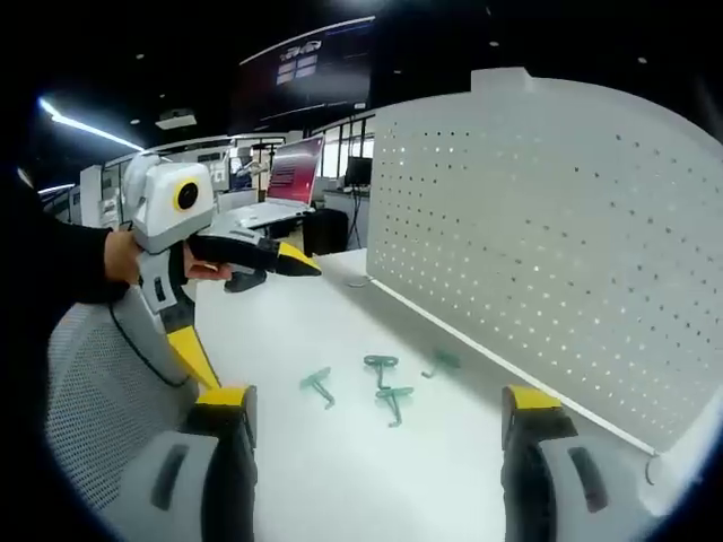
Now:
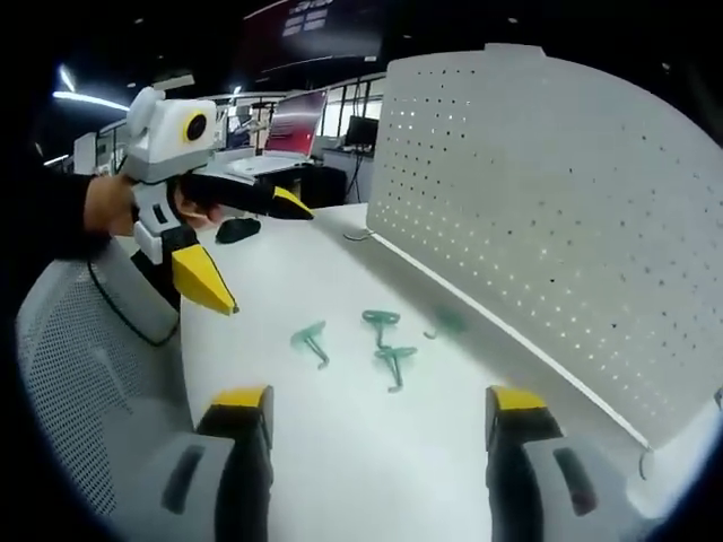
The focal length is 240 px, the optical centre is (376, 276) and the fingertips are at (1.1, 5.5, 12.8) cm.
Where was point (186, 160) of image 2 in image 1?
[186, 227]
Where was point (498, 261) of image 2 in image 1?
[489, 301]
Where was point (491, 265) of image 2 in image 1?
[483, 305]
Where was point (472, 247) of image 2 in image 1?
[465, 289]
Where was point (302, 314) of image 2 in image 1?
[308, 361]
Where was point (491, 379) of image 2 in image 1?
[487, 409]
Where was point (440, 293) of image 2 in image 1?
[436, 333]
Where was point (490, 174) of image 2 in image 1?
[484, 210]
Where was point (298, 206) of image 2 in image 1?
[303, 262]
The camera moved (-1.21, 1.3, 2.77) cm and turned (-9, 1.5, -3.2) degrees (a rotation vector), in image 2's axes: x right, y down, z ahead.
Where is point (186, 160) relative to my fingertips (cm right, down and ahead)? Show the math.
Match in image 1: (186, 227)
Lens distortion: too large to triangulate
Depth by eye ≈ 13.4 cm
Right of the camera ≈ -15.7 cm
Down from the camera ≈ -9.7 cm
Offset = (right, down, depth) - fingertips = (-15.7, -9.7, 13.4) - (1.1, 5.5, 12.8) = (-16.8, -15.2, 0.6) cm
Is that point where the fingertips would close? no
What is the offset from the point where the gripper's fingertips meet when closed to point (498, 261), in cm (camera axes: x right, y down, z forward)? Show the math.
Match in image 1: (489, 301)
Lens distortion: too large to triangulate
Depth by eye ≈ 28.6 cm
Right of the camera ≈ 16.1 cm
Down from the camera ≈ -2.1 cm
Offset = (right, down, depth) - fingertips = (16.1, -2.1, 28.6) - (1.1, 5.5, 12.8) = (15.0, -7.6, 15.8) cm
Is that point where the fingertips would close? no
